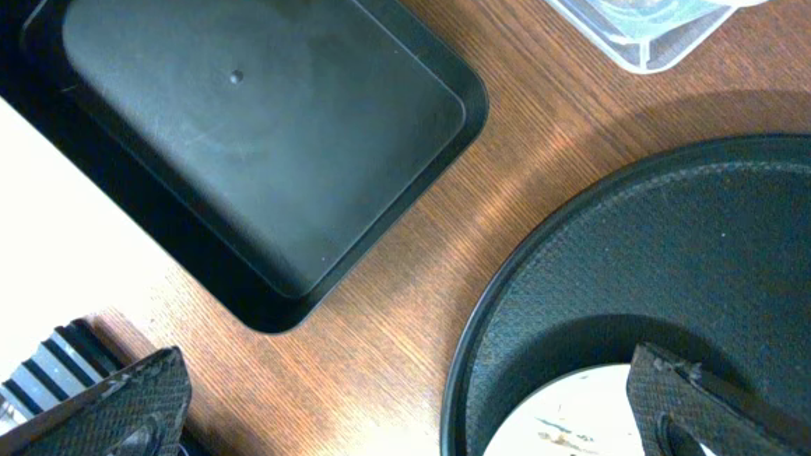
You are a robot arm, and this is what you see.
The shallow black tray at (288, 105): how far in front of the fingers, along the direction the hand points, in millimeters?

Roughly 208 millimeters.

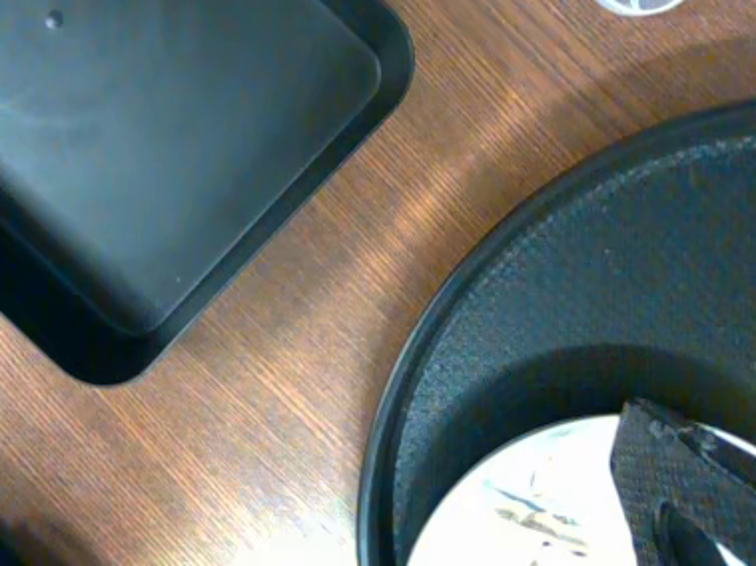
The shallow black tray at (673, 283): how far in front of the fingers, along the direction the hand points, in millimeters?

Roughly 160 millimeters.

